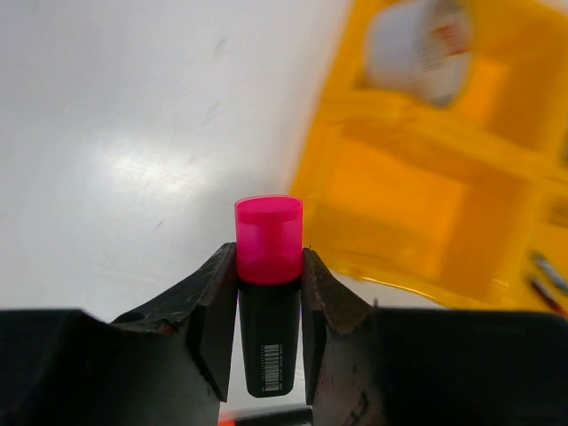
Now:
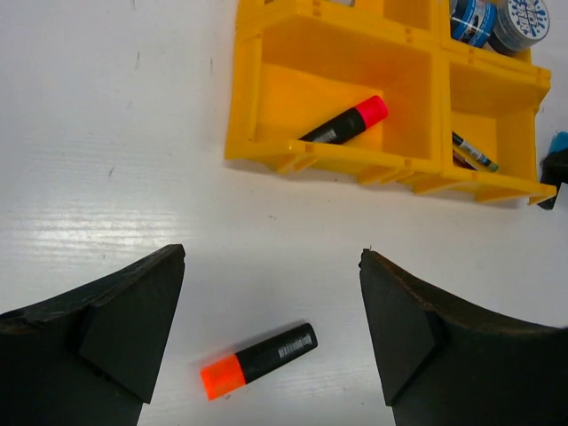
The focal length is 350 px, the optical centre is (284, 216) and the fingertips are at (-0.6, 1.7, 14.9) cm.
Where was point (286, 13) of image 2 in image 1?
[372, 111]
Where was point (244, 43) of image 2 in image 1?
[323, 123]
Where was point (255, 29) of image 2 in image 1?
[336, 116]
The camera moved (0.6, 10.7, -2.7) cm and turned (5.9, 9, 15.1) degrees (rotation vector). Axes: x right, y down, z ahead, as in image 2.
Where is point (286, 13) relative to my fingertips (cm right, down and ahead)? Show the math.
In image 1: (372, 111)
Lens distortion: small
Without the rotation = (372, 111) rotated by (-5.9, -9, -15.1) degrees = (290, 139)
Parallax in y = 139 - 13 = 126 px
Pixels from centre = 139 - 216 = -77 px
Depth = (focal length * move down - pixels from centre * move ahead) / parallax = (350 * 10.7 - (-77) * (-2.7)) / 126 = (3745 - 207.9) / 126 = 3537.1 / 126 = 28.1 cm
Right of the camera ~ 0.2 cm
Down from the camera ~ -16.5 cm
From the fingertips = (right, down, depth) - fingertips = (0.2, -16.5, 28.1) - (-0.6, 1.7, 14.9) = (0.8, -18.2, 13.2) cm
Would closing now pinch that exact spot? no
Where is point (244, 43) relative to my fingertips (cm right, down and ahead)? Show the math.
In image 1: (323, 123)
Lens distortion: small
Without the rotation = (323, 123) rotated by (-5.9, -9, -15.1) degrees = (248, 161)
Parallax in y = 161 - 43 = 118 px
Pixels from centre = 161 - 216 = -55 px
Depth = (focal length * move down - pixels from centre * move ahead) / parallax = (350 * 10.7 - (-55) * (-2.7)) / 118 = (3745 - 148.5) / 118 = 3596.5 / 118 = 30.5 cm
Right of the camera ~ -3.5 cm
Down from the camera ~ -15.2 cm
From the fingertips = (right, down, depth) - fingertips = (-3.5, -15.2, 30.5) - (-0.6, 1.7, 14.9) = (-2.9, -16.9, 15.6) cm
Would closing now pinch that exact spot? no
